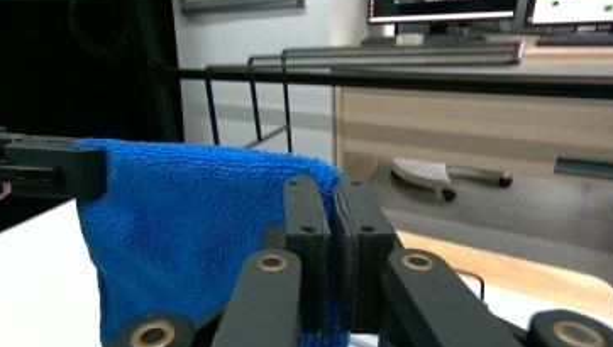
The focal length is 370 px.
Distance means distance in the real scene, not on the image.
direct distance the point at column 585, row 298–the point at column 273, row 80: 1.1 m
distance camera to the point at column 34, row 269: 0.5 m
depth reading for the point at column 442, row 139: 1.4 m
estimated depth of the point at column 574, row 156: 1.3 m
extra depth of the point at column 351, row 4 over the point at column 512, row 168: 0.2 m
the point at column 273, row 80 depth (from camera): 1.3 m
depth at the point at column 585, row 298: 0.4 m
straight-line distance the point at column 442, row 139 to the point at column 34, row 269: 1.3 m
